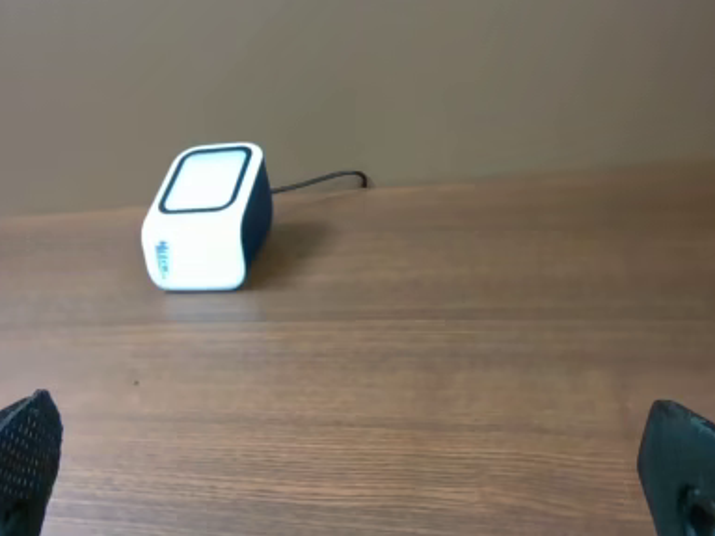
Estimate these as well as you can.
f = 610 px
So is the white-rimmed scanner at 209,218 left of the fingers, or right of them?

left

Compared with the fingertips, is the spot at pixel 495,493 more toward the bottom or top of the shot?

bottom

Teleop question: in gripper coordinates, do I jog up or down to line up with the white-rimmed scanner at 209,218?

down

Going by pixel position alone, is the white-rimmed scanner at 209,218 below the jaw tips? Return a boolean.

false

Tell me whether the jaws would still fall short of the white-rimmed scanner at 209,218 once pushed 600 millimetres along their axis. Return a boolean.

false

